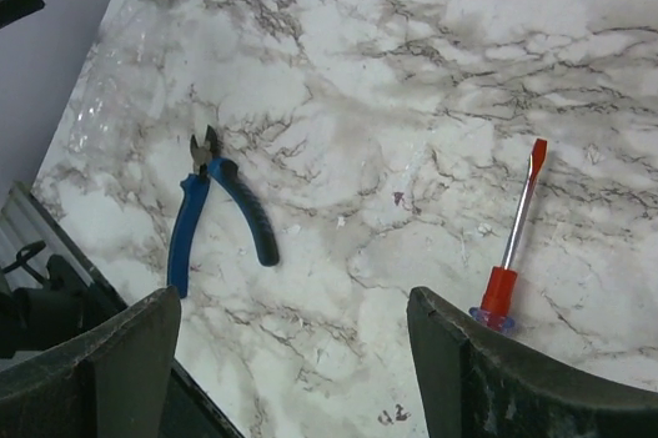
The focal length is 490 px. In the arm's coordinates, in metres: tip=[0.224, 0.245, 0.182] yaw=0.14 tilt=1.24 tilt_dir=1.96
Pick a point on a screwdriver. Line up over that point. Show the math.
Screwdriver: at (500, 317)
Going straight down, the gripper lands at: (475, 335)
Gap right in the picture ≈ 0.019 m
Gap up in the picture ≈ 0.006 m
Picture right, in the arm's axes = (cos(yaw), sin(yaw)) = (cos(0.14), sin(0.14)) = (0.990, 0.140)
Picture up, in the arm's axes = (-sin(yaw), cos(yaw)) = (-0.140, 0.990)
Move = gap right * picture right + gap up * picture up = 0.019 * (0.990, 0.140) + 0.006 * (-0.140, 0.990) = (0.018, 0.009) m
Goal = tip + move = (0.224, 0.245) + (0.018, 0.009) = (0.242, 0.254) m
Distance to move = sqrt(0.018^2 + 0.009^2) = 0.02012 m
Lined up before the move (within 0.02 m)? 0.02012 >= 0.02, so no
